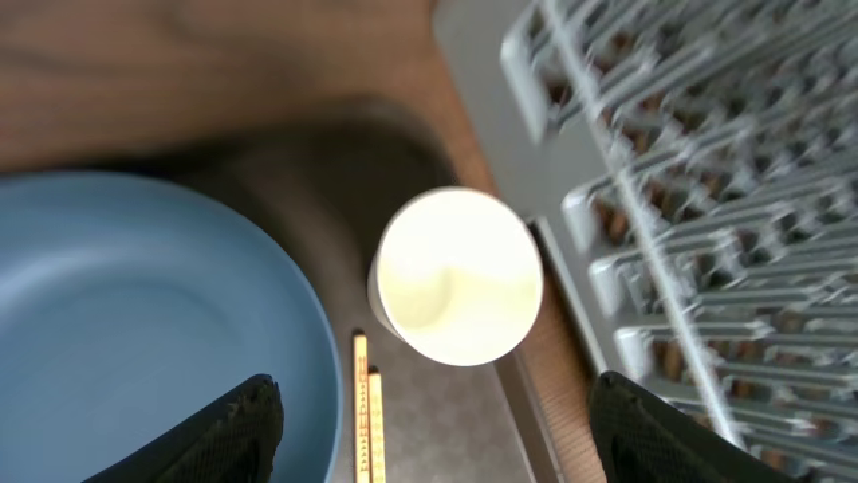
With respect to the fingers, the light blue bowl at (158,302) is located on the left.
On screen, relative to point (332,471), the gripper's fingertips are higher.
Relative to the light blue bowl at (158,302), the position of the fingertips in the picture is lower.
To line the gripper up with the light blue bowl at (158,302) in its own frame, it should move 13.8 cm left and 5.2 cm down.
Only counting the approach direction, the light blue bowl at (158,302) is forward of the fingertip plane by 11.2 cm.
